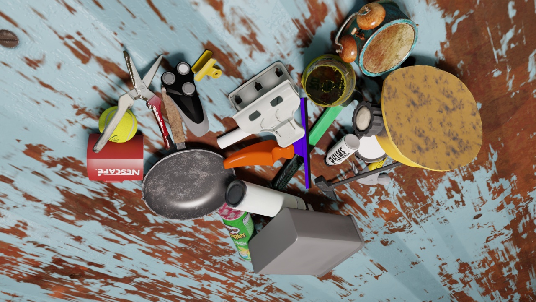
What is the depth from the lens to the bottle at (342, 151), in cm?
87.8
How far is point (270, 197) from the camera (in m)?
0.882
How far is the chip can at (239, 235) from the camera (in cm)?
100.5
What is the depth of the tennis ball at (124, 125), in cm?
69.1
